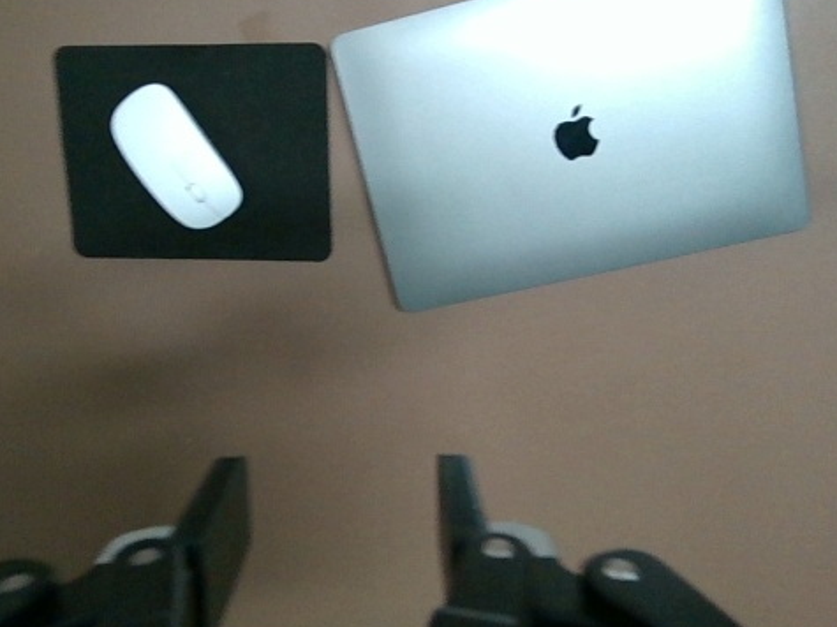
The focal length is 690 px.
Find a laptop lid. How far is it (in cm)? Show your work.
Pixel: (585, 122)
Opposite edges: (367, 183), (790, 73)
Span in pixels = sqrt((790 - 367)**2 + (183 - 73)**2) = 437 px
Physical span ~ 30.2 cm
Depth = focal length * physical span / span in pixels = 690 * 30.2 / 437 = 47.7 cm
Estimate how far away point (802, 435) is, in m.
0.529
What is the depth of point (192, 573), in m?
0.119
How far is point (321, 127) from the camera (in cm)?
50.1
